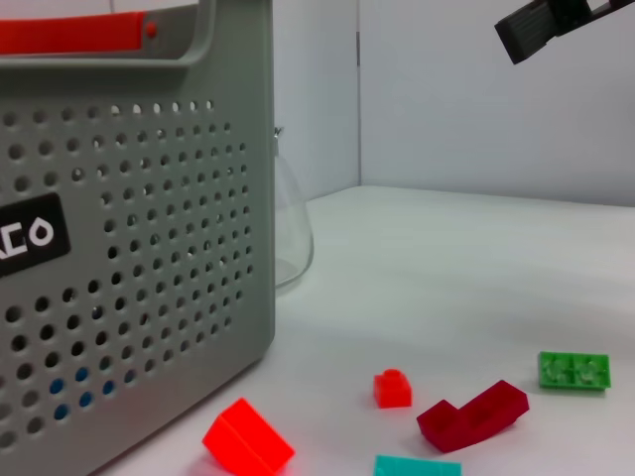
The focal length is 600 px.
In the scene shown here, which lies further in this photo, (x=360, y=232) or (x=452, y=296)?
(x=360, y=232)

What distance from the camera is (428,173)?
2.643 feet

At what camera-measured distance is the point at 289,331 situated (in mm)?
378

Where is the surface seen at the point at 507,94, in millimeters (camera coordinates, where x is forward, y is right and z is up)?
(727, 234, 177)

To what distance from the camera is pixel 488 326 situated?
1.232 feet

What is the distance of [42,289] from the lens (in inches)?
8.05

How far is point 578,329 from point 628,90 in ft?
1.351

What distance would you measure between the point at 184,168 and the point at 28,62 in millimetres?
79

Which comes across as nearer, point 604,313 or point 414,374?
point 414,374

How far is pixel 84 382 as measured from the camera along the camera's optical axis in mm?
224

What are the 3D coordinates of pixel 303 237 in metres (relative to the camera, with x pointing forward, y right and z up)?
(0.464, -0.006, 0.004)

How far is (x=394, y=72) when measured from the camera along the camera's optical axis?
2.594 ft

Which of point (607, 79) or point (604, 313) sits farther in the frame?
point (607, 79)

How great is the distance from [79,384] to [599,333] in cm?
28.9

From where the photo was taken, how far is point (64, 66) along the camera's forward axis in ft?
0.637

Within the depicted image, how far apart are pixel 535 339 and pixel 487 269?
0.131m

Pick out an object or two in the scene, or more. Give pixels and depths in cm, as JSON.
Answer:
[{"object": "bin", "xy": [149, 248], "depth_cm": 24.2}]

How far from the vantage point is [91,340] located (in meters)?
0.223
